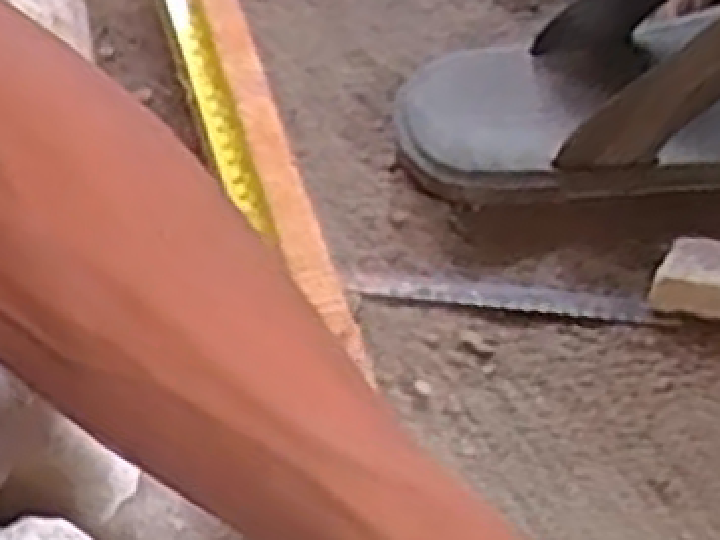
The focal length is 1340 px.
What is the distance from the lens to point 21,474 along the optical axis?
1.583 ft

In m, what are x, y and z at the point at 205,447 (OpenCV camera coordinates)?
(-0.037, 0.043, 0.320)

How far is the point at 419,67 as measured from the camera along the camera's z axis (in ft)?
2.23

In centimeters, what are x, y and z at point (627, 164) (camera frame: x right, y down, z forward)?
(12.2, -4.8, 61.6)

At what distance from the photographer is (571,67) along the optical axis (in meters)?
0.65

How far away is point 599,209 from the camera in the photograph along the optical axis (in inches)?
24.35

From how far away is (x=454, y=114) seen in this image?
63.9 centimetres

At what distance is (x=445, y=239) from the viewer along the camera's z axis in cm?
62.3

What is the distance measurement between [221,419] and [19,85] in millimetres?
89

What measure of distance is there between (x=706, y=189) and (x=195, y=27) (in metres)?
0.25

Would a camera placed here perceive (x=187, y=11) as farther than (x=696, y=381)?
Yes

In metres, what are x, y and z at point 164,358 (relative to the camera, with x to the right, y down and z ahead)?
(-0.045, 0.021, 0.309)

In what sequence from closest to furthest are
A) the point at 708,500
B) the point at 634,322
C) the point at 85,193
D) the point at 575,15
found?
1. the point at 85,193
2. the point at 708,500
3. the point at 634,322
4. the point at 575,15

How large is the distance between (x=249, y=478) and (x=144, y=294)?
0.172ft

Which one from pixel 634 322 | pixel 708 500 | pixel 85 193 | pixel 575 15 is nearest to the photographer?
pixel 85 193

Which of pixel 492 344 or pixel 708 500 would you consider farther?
pixel 492 344

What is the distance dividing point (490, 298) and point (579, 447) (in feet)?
0.27

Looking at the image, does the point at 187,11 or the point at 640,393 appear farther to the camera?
the point at 187,11

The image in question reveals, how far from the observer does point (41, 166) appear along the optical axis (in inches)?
11.90

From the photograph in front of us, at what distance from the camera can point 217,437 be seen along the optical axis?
0.32m

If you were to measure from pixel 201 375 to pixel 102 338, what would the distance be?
2.4 cm

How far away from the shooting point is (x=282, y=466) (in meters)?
0.32

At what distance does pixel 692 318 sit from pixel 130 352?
336mm
